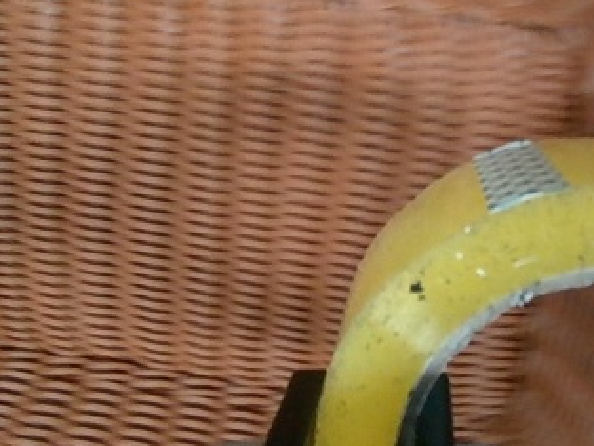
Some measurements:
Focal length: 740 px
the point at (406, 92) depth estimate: 0.275 meters
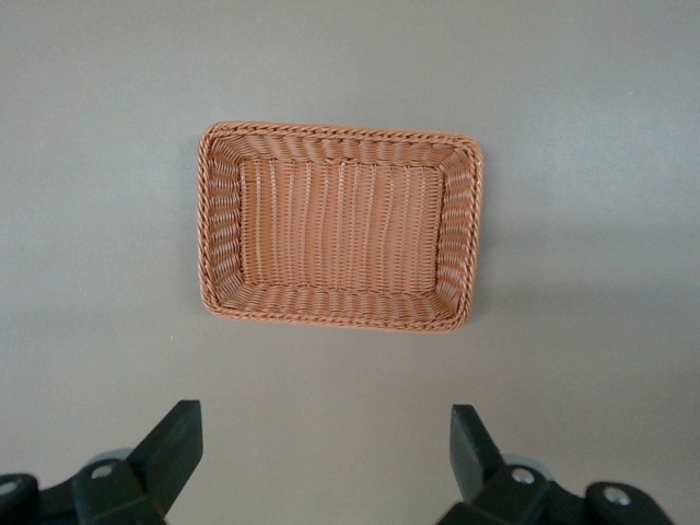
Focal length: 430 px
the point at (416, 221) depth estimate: 0.573 meters
